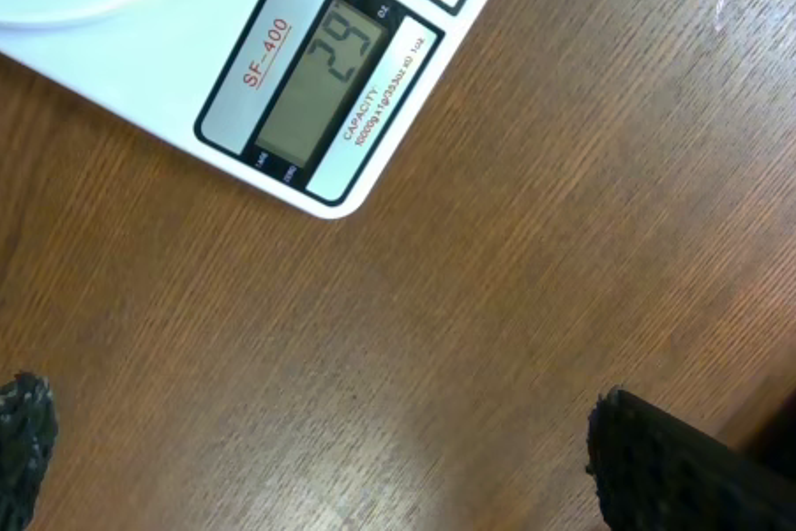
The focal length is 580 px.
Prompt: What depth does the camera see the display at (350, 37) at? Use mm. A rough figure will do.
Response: 179 millimetres

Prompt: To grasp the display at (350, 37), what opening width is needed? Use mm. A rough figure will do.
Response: 18 millimetres

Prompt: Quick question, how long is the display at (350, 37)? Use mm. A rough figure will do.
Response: 51 millimetres

